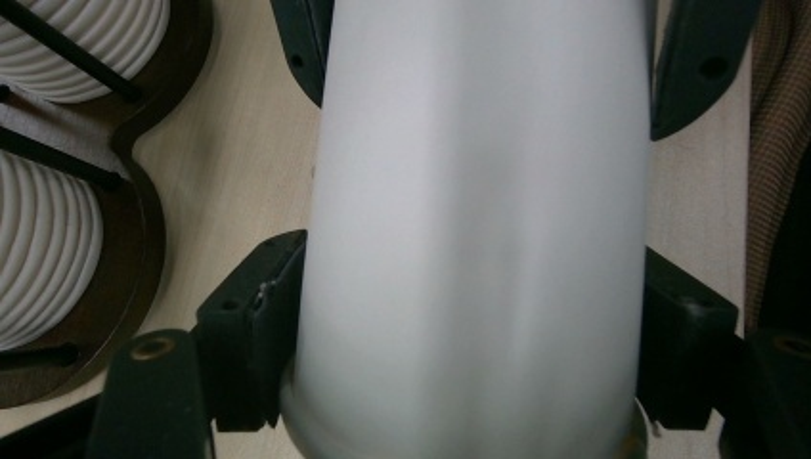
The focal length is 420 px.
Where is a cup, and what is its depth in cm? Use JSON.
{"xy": [473, 230], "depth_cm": 5.1}
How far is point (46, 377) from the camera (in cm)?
14.7
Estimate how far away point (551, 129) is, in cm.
5.1
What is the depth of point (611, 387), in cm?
5.9
